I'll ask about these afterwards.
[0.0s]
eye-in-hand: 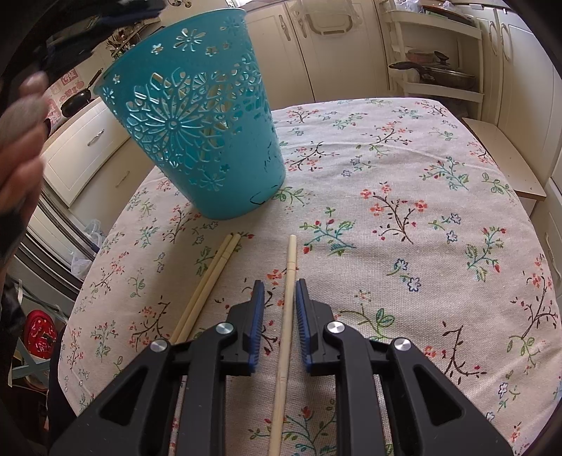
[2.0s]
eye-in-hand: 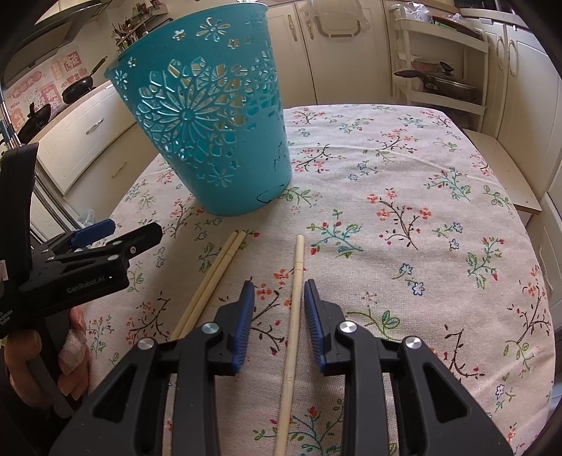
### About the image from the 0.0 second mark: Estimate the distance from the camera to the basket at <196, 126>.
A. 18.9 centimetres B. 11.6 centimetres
B. 11.6 centimetres

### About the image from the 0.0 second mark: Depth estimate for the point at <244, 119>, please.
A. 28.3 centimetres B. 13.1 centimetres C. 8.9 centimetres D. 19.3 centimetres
B. 13.1 centimetres

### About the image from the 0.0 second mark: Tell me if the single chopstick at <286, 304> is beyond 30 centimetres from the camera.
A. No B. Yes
A. No

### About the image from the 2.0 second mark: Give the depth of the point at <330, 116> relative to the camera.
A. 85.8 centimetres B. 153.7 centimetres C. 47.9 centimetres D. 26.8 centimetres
D. 26.8 centimetres

